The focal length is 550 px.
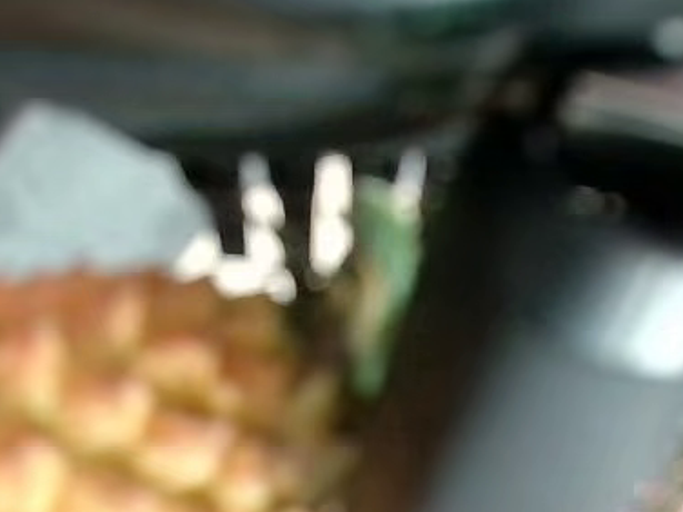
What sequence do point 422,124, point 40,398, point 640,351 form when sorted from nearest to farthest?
point 640,351 < point 422,124 < point 40,398

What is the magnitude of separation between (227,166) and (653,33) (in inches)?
2.90

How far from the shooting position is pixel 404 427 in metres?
0.06

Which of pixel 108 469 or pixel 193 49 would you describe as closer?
pixel 193 49

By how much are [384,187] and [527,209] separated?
0.07 metres

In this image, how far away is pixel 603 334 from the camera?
0.04 m

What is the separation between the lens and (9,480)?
3.29 inches

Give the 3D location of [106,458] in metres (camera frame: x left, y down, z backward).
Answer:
(0.041, 0.035, -0.092)

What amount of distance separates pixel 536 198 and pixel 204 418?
7.7 centimetres

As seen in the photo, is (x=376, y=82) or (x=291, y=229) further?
(x=291, y=229)

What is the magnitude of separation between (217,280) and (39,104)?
56 millimetres

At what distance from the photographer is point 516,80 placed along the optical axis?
0.181 ft

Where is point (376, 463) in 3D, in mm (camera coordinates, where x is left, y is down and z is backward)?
(-5, 27, -69)

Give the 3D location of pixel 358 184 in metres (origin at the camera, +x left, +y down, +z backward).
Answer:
(-0.004, -0.015, -0.119)

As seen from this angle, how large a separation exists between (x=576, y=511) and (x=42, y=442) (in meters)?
0.08

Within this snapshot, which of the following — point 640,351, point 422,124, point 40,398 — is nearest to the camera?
point 640,351

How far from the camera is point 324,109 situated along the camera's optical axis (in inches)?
2.50

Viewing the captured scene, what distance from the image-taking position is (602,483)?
0.05m

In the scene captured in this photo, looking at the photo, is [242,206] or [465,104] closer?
[465,104]

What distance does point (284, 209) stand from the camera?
0.12 metres

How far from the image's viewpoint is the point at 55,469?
8.7 cm

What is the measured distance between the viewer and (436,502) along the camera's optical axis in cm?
5.9

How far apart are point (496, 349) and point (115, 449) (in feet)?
0.24
